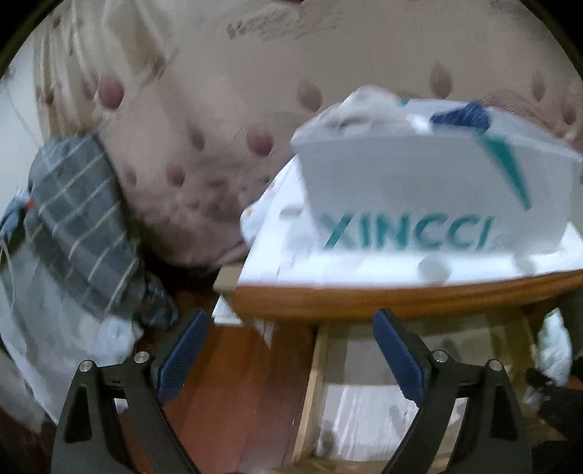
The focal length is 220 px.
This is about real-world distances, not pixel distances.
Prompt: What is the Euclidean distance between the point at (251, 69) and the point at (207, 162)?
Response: 25.8 cm

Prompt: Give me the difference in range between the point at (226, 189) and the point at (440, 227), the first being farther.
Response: 41.4 cm

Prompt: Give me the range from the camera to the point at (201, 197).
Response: 60.6 cm

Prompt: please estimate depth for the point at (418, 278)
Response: 16.1 cm

